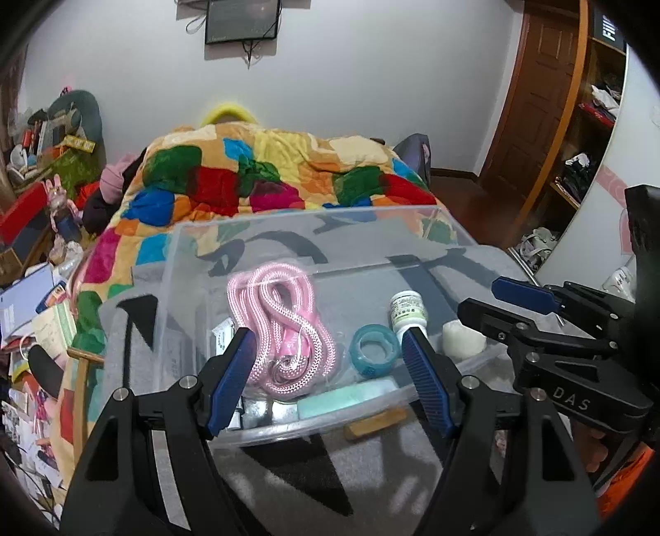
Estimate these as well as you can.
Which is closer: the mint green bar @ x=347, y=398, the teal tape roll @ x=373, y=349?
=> The mint green bar
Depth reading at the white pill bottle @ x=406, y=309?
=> 7.9 inches
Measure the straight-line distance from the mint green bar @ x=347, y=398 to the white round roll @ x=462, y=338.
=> 4.2 inches
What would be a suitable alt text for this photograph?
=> Robotic grippers are positioned around a clear plastic container of small items in a cluttered bedroom.
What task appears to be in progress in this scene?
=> Picking or sorting items in a bin.
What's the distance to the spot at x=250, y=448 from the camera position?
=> 5.3 inches
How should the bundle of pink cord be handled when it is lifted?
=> Grip the whole bundle to avoid tangling.
